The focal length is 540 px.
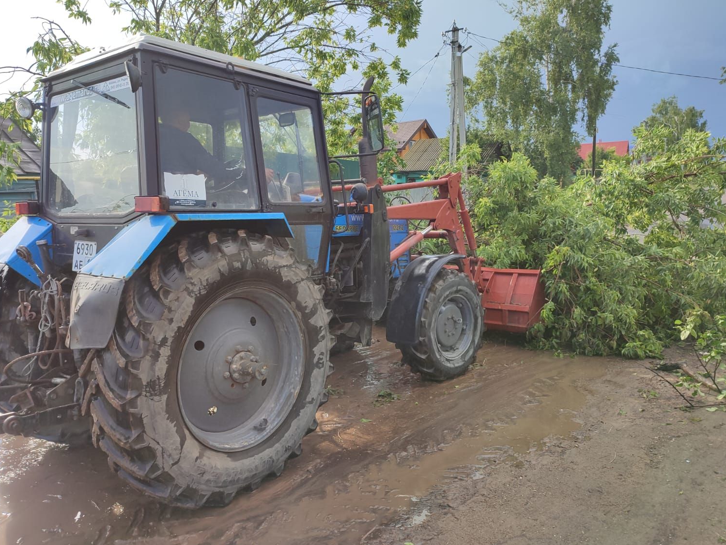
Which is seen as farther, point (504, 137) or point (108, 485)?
point (504, 137)

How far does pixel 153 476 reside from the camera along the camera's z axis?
8.86ft

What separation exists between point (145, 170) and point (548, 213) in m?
4.89

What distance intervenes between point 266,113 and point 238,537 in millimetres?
2657

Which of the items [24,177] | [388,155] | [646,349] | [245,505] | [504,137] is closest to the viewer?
[245,505]

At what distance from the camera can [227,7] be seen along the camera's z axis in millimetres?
8707

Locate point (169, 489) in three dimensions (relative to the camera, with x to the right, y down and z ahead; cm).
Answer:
(-99, 110, 276)

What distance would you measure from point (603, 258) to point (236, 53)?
6235 millimetres

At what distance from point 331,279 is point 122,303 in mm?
1913

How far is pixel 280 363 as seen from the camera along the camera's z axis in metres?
3.54

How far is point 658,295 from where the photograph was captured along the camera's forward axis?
6.35 m

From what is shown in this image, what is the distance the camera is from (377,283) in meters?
4.77

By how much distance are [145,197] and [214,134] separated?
73cm

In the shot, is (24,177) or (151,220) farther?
(24,177)

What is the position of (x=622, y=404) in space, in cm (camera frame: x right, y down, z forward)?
(223, 113, 462)

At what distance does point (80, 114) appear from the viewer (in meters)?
3.55

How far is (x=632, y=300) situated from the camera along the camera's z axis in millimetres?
6014

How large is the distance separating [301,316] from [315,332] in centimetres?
15

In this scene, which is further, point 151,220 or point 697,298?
point 697,298

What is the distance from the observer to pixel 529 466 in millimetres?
3571

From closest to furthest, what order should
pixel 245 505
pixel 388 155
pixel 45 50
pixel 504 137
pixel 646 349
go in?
1. pixel 245 505
2. pixel 646 349
3. pixel 45 50
4. pixel 388 155
5. pixel 504 137

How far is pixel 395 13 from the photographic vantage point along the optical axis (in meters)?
10.2

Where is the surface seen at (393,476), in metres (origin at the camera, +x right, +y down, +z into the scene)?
(0.19, 1.31, 3.47)
